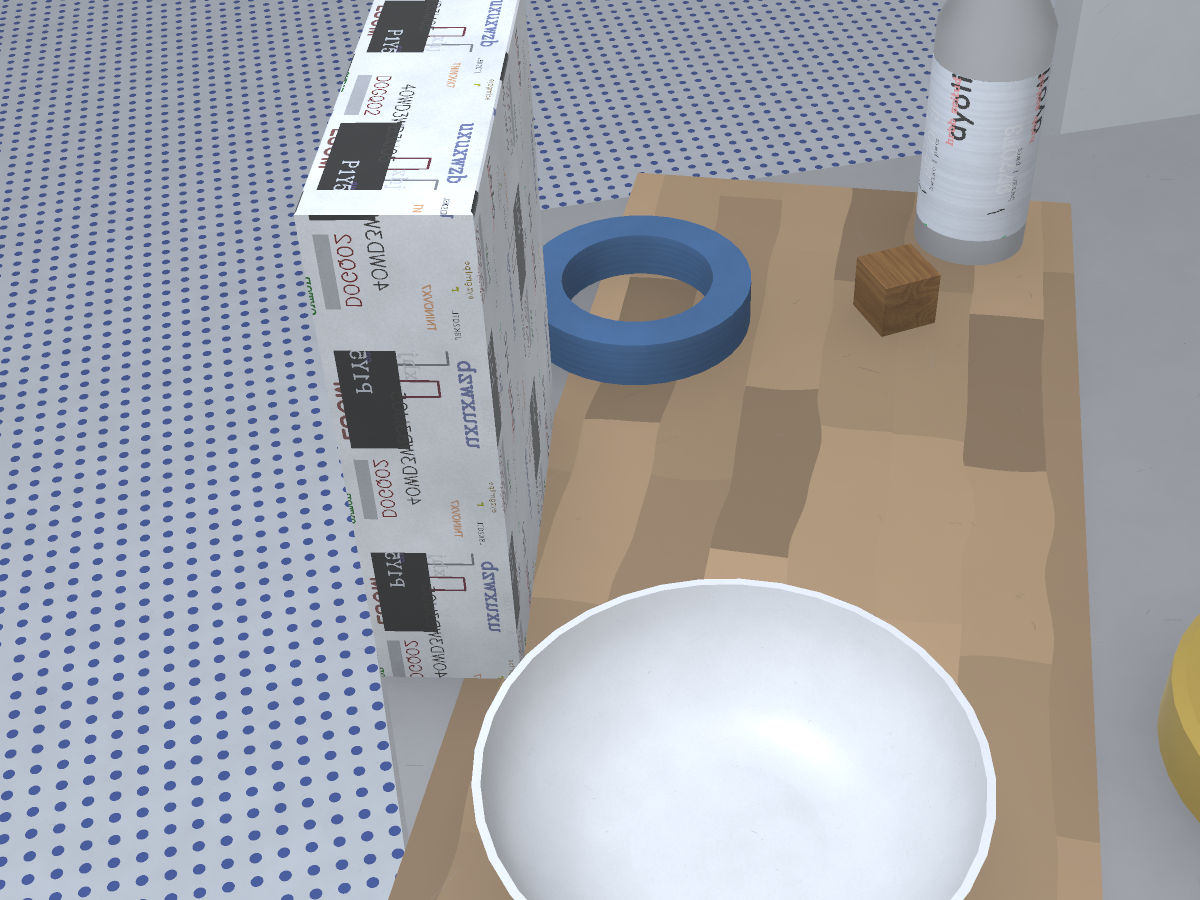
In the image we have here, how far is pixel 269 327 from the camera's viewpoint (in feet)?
7.45

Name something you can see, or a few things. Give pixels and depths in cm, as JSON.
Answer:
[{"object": "box", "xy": [436, 328], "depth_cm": 51.7}]

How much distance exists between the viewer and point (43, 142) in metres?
2.70

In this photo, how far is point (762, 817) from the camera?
570 millimetres

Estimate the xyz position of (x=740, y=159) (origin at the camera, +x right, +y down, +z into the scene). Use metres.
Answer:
(0.228, -0.472, 2.576)

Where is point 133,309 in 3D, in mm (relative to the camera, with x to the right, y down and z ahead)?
(-682, -205, 2318)

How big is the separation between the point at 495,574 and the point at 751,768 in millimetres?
119

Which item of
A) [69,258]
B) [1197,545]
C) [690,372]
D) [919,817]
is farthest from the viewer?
[69,258]

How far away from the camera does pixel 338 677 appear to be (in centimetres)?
176.4

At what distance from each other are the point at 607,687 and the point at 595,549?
10.1 centimetres

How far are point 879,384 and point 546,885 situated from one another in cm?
32.7

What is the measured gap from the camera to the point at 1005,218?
818mm

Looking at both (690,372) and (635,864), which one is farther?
(690,372)

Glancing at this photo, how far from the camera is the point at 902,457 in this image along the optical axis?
28.39 inches

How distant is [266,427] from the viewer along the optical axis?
210.1 cm

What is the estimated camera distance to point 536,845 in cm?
54.6

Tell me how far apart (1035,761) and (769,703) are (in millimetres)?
100

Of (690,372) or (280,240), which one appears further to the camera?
(280,240)
